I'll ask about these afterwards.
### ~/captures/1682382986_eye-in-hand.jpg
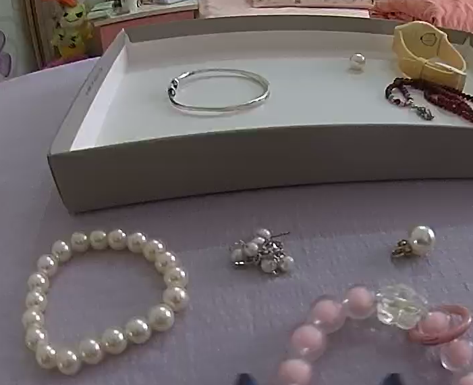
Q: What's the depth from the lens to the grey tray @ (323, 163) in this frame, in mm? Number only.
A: 188
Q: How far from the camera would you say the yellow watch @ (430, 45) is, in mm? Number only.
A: 322
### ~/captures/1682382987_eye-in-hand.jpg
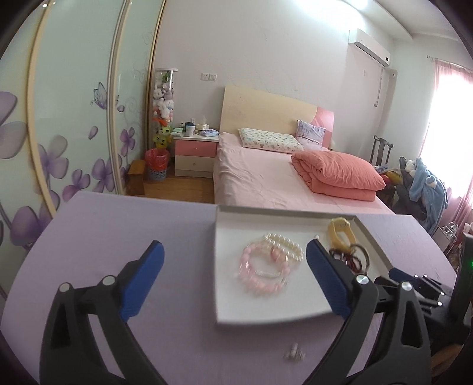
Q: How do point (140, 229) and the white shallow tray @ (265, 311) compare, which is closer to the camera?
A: white shallow tray @ (265, 311)
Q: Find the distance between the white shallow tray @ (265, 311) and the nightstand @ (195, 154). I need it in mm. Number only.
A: 1774
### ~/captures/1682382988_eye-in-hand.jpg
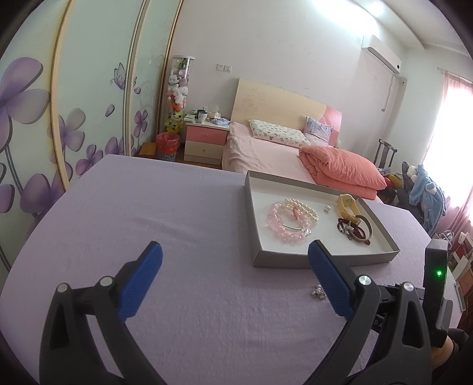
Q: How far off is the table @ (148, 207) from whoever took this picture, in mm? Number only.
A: 265
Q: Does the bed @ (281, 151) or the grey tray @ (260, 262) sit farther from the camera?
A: bed
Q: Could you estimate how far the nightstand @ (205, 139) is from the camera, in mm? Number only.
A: 1843
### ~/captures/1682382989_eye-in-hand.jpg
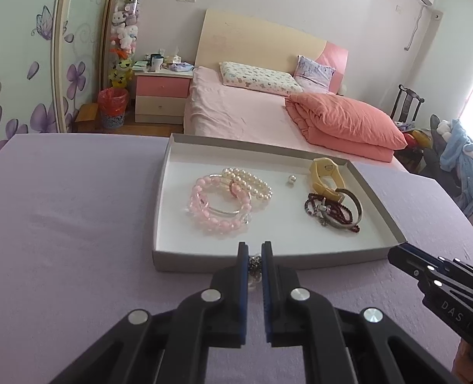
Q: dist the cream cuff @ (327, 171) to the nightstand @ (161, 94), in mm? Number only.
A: 1688
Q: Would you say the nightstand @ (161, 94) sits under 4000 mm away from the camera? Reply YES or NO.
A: YES
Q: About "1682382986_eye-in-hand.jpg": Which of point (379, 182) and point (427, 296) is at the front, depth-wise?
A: point (427, 296)
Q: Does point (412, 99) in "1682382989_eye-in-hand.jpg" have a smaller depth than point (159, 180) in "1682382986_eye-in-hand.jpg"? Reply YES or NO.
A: NO
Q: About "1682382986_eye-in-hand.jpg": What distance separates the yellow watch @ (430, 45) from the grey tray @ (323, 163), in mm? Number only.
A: 219
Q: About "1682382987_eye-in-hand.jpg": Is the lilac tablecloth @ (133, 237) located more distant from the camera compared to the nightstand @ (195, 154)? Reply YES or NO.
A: NO
